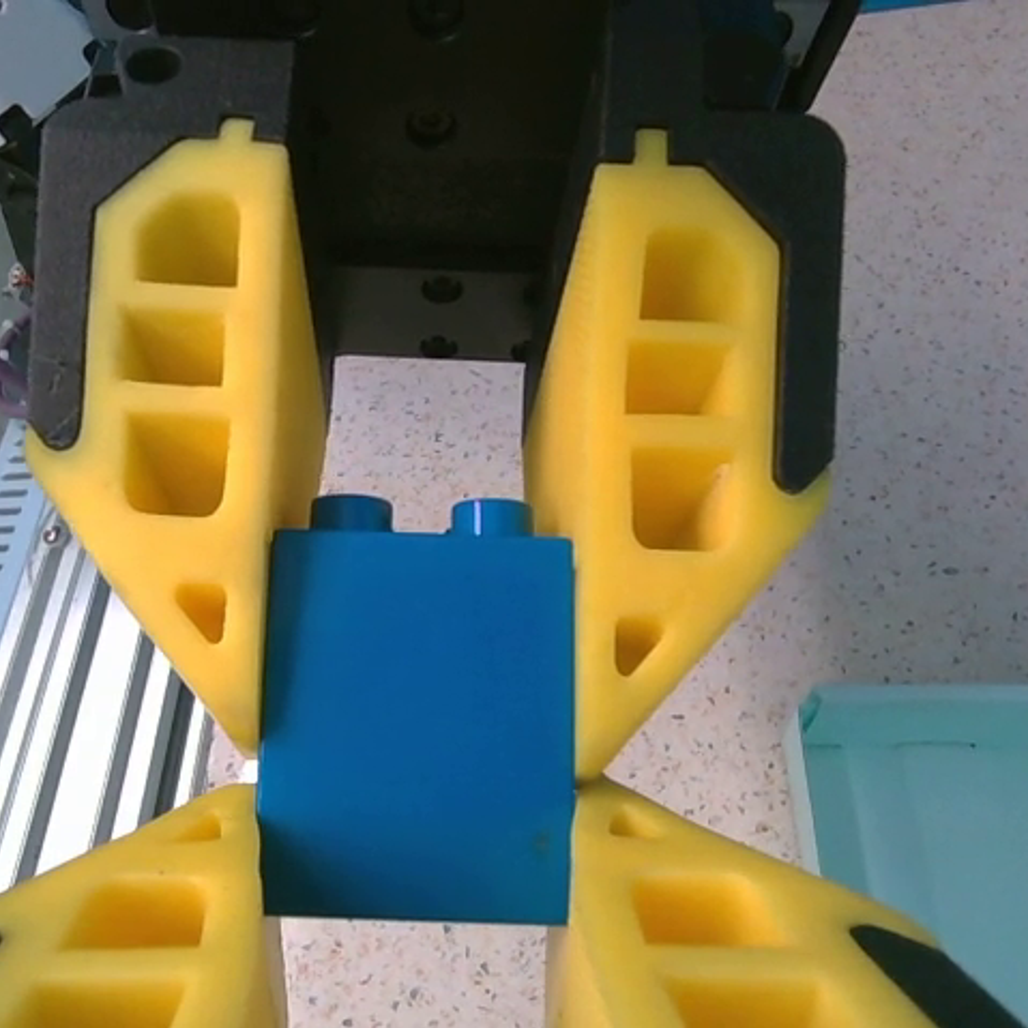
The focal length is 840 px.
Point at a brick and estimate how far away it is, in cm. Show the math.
Position in the image: (415, 720)
Edges: (414, 920), (420, 534)
Size in the image = √((420 - 414)² + (920 - 534)²) = 386 px
Real size ≈ 3.8 cm
Distance from the camera = focal length · real size / size in the image = 840 · 3.8 / 386 = 8.3 cm
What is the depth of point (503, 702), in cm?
8.4
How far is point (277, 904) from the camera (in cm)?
6.9
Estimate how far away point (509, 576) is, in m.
0.09
